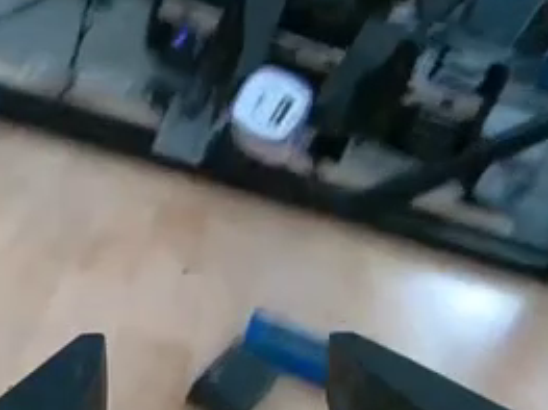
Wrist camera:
Q: Which is more close to camera, pixel (48, 78) or pixel (380, 34)?
A: Pretty sure it's pixel (380, 34).
Q: what is distance between pixel (107, 171) and pixel (198, 400)
(in centimeters)
A: About 31.5 centimetres.
Q: Which is closer: pixel (194, 275), pixel (107, 171)?
A: Looks like pixel (194, 275).
